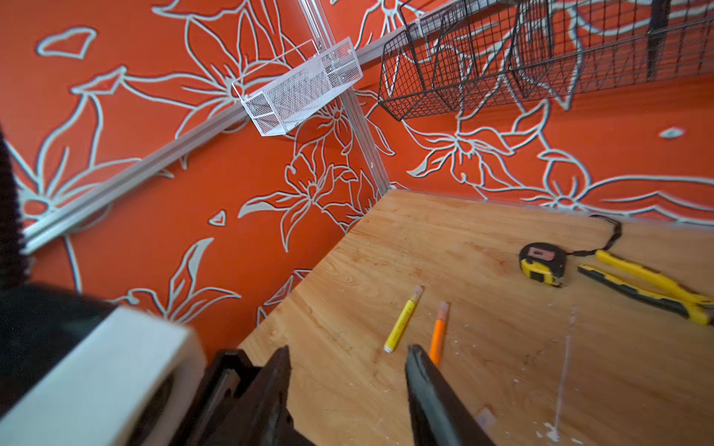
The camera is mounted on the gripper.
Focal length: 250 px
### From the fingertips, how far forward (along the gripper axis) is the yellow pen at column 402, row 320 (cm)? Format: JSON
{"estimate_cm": 27}

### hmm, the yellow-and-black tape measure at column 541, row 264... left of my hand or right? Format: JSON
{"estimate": "right"}

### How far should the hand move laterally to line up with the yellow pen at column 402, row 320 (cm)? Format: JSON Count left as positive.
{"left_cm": -10}

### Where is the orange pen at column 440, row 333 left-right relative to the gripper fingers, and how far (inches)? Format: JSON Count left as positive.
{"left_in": -6}

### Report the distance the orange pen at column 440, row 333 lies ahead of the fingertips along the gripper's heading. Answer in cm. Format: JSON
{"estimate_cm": 23}

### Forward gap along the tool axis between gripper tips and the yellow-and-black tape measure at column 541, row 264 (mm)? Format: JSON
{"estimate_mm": 265}

